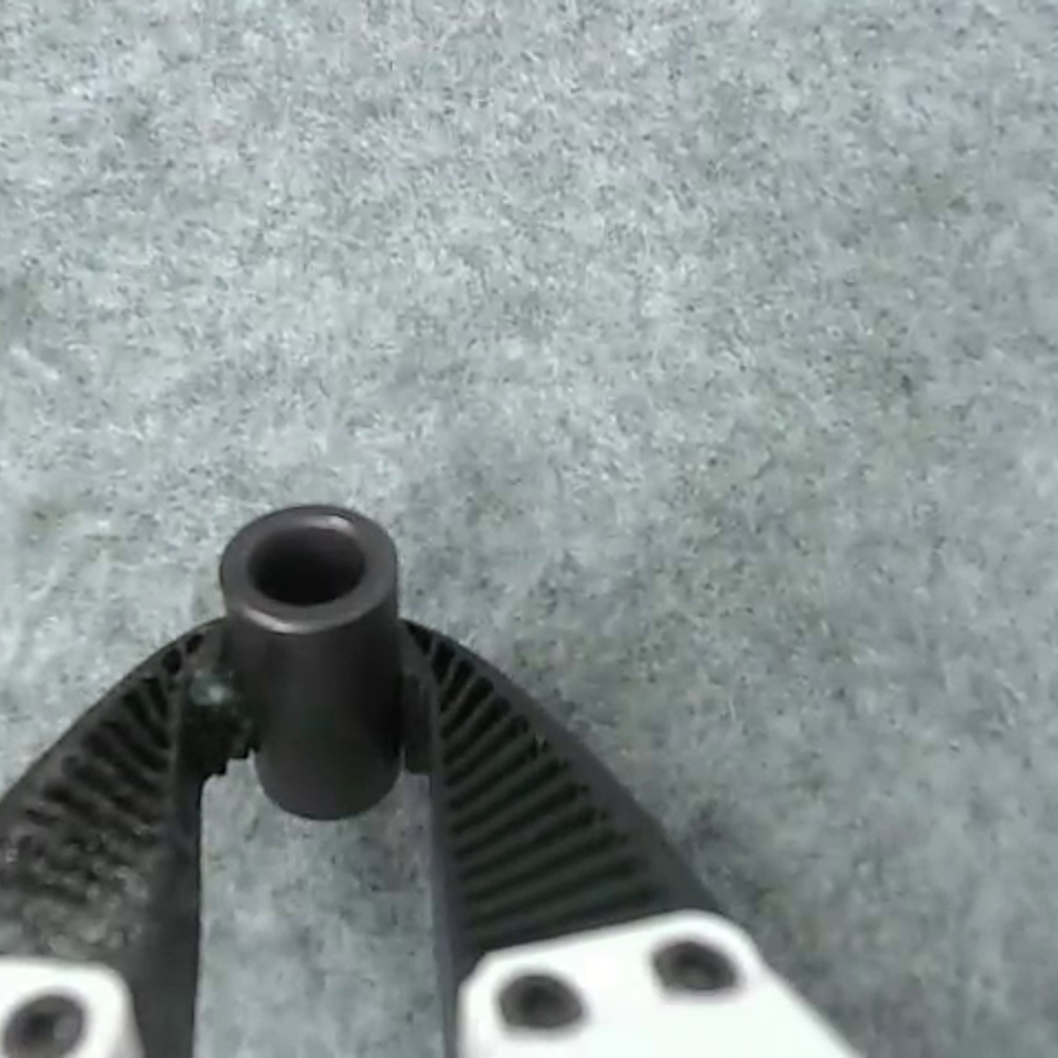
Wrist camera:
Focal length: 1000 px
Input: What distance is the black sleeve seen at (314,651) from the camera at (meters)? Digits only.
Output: 0.104
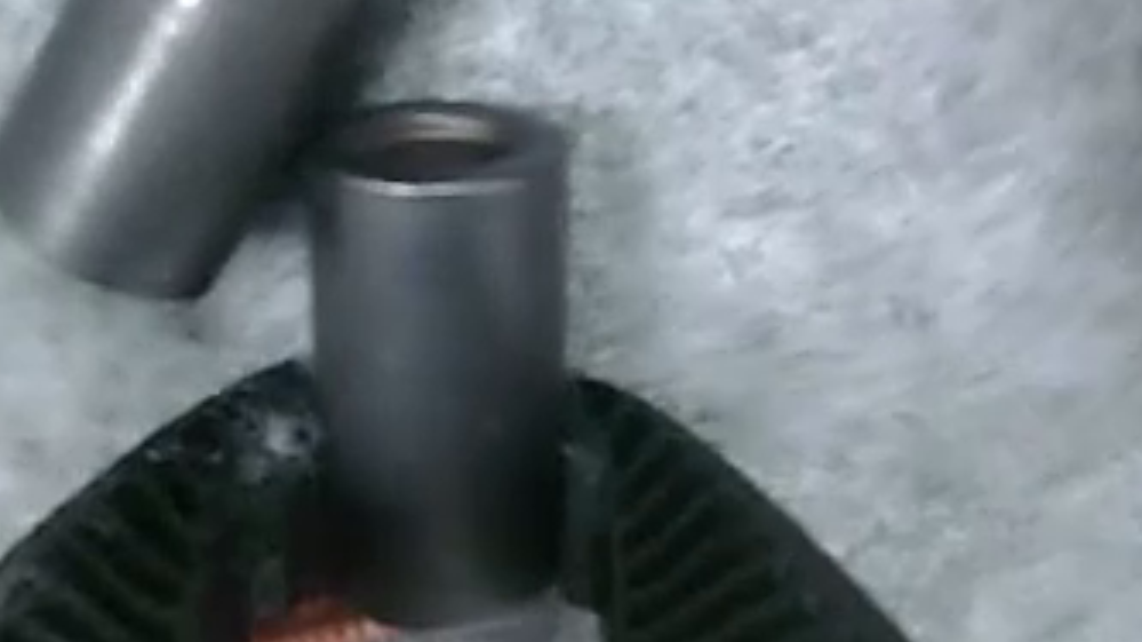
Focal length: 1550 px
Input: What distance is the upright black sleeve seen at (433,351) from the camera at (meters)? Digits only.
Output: 0.100
